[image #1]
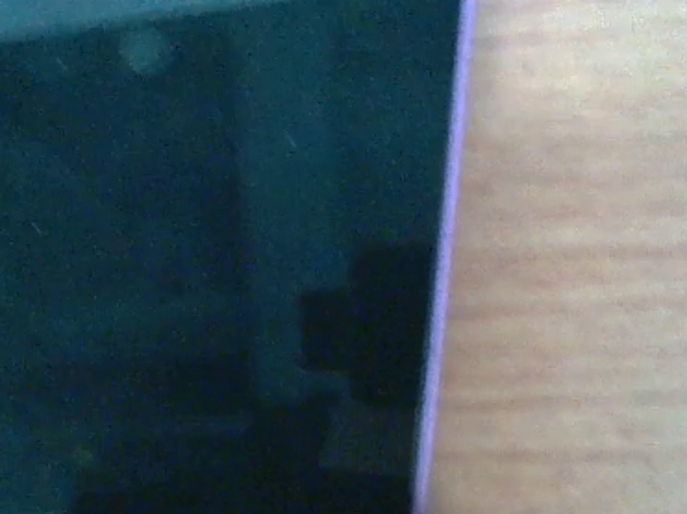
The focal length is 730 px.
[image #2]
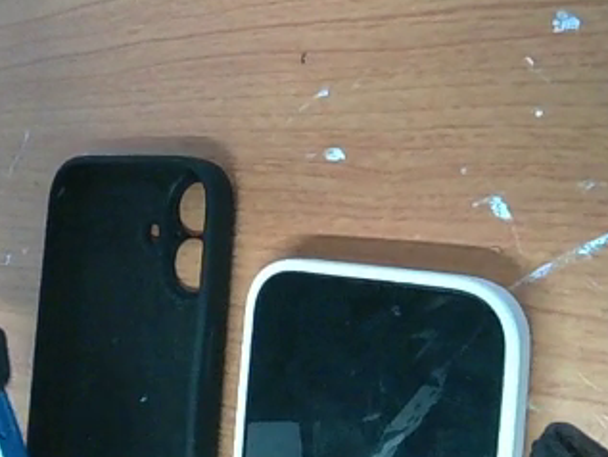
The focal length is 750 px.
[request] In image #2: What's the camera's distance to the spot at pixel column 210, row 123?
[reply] around 9.2 inches
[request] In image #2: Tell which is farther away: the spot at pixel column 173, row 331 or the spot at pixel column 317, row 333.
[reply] the spot at pixel column 173, row 331
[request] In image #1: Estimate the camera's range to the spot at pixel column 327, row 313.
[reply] around 3.7 inches
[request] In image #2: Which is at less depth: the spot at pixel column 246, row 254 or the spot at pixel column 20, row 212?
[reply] the spot at pixel column 246, row 254
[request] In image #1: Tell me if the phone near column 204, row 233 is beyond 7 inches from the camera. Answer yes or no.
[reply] no
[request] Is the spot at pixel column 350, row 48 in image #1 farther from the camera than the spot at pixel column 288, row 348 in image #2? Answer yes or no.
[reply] no
